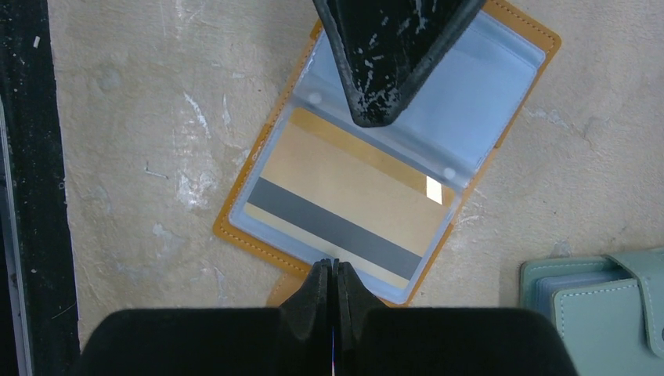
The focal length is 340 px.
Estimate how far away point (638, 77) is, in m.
0.169
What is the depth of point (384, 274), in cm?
16.3
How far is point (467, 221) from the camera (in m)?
0.174
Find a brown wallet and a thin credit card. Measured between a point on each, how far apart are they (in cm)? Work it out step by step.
Brown wallet: at (284, 262), depth ~ 16.6 cm
Thin credit card: at (337, 195), depth ~ 15.7 cm
Offset across the image ~ 4.2 cm
Depth offset = 16.6 - 15.7 = 0.9 cm
Total distance = sqrt(offset across the image**2 + depth offset**2) = sqrt(4.2**2 + 0.9**2) = 4.3 cm
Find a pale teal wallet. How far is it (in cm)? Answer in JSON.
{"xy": [598, 294], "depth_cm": 15.4}
